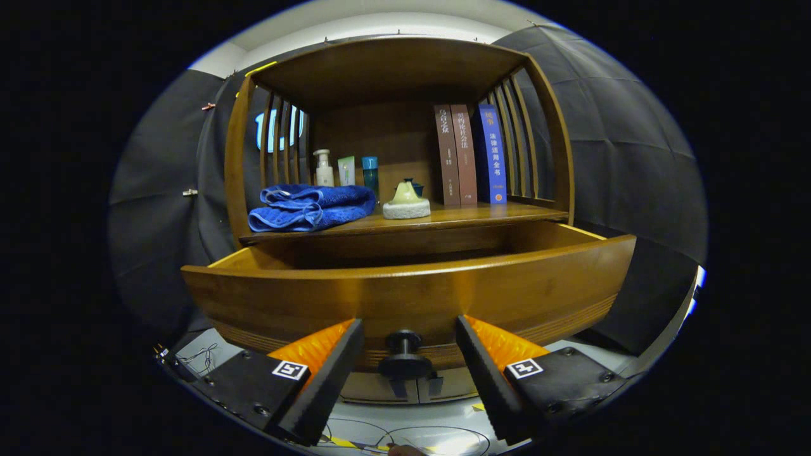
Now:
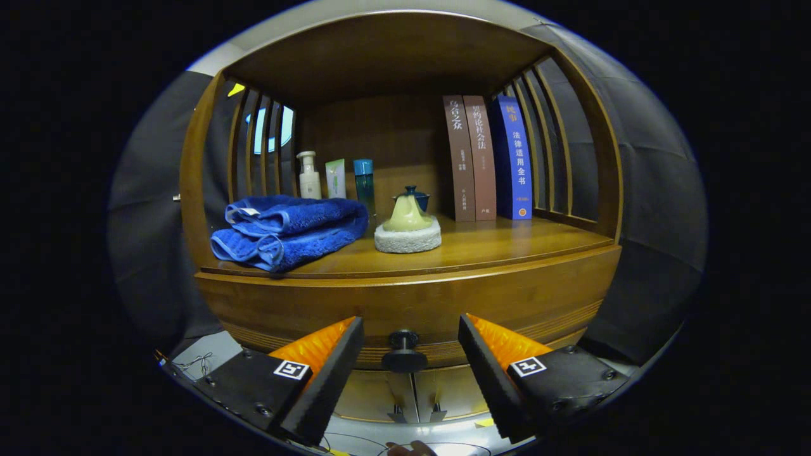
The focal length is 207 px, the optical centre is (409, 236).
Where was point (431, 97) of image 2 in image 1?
[425, 104]
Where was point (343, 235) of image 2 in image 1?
[358, 210]
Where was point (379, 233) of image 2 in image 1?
[386, 206]
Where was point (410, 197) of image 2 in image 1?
[408, 183]
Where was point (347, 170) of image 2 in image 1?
[356, 165]
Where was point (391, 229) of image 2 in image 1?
[394, 203]
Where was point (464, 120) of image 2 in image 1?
[450, 125]
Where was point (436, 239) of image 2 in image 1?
[426, 210]
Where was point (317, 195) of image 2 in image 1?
[331, 185]
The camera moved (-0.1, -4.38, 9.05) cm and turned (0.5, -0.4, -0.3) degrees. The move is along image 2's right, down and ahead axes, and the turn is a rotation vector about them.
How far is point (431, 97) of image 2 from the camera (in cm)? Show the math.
In image 1: (425, 104)
Lens distortion: too large to triangulate
Estimated depth ≈ 41.7 cm
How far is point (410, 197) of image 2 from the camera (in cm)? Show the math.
In image 1: (408, 183)
Lens distortion: too large to triangulate
Estimated depth ≈ 22.4 cm
